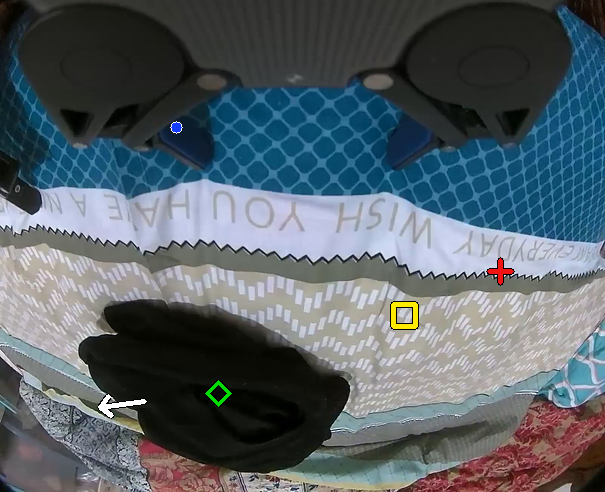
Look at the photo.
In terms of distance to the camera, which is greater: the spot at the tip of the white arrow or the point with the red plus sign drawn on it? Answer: spot at the tip of the white arrow
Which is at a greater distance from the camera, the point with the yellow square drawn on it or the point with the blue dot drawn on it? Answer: point with the yellow square drawn on it
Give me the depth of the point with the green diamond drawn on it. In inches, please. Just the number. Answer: 7.2
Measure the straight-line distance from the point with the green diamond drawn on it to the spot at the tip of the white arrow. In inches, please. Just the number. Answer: 20.9
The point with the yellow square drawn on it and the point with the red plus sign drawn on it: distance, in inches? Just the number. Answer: 3.2
